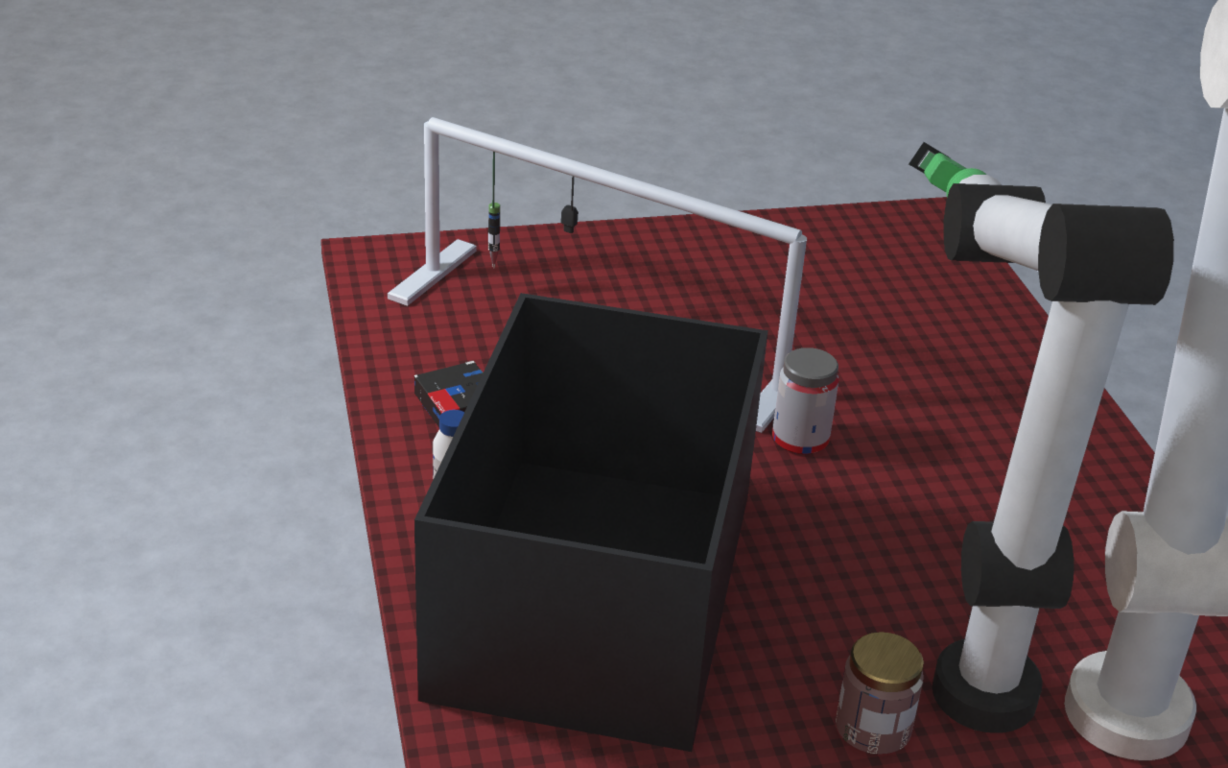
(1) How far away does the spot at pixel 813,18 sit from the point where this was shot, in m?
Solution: 5.18
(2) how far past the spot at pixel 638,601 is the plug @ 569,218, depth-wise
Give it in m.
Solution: 0.58
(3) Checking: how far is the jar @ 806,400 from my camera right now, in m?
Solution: 1.89
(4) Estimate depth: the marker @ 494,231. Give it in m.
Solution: 2.13
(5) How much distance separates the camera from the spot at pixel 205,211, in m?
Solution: 4.05
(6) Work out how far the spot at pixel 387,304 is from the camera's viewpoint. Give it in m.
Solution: 2.15
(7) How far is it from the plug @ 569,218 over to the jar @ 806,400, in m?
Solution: 0.38
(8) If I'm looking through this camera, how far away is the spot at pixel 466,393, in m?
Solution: 1.96
